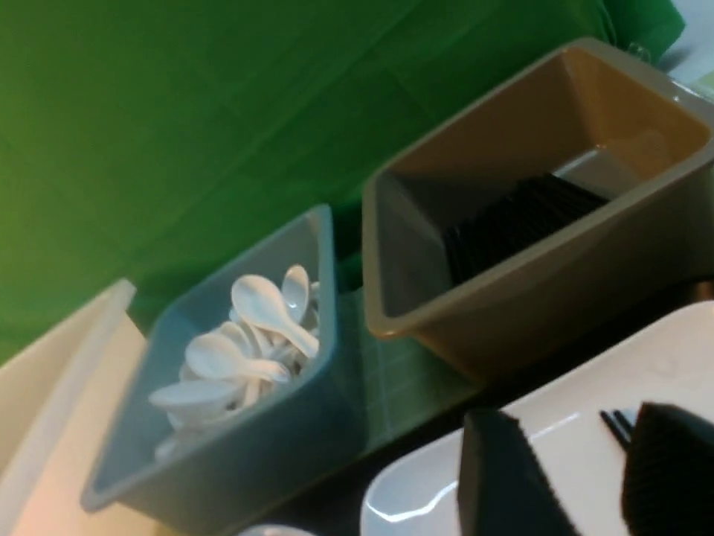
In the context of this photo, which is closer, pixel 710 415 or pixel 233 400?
pixel 710 415

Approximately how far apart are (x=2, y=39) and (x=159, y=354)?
1.001 ft

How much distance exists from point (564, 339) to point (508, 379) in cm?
4.3

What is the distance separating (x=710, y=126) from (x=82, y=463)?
47.6 cm

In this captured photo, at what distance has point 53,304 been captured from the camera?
0.70 meters

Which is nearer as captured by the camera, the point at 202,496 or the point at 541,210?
the point at 202,496

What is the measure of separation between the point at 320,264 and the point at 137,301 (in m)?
0.27

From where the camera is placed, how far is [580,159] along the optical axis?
631 millimetres

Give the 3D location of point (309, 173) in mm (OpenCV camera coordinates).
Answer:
(-45, -91, 645)

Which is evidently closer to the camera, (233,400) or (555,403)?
(555,403)

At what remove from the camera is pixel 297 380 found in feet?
1.42

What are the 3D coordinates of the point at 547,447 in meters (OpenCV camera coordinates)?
(0.102, 0.096, 0.366)

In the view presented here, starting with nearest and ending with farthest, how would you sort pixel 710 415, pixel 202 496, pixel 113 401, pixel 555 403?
pixel 710 415 < pixel 555 403 < pixel 202 496 < pixel 113 401

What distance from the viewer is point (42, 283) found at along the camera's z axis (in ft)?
2.26

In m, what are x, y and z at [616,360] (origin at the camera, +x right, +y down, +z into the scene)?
(0.137, 0.049, 0.364)

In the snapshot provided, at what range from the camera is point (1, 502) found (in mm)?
416

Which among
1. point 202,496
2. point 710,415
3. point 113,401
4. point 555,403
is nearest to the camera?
point 710,415

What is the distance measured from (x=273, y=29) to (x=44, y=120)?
0.735 ft

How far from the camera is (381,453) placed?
451 millimetres

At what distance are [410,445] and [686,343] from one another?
178mm

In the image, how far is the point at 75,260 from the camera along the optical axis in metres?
0.68

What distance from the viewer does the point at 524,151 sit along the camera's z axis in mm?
631

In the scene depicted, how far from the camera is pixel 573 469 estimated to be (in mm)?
349
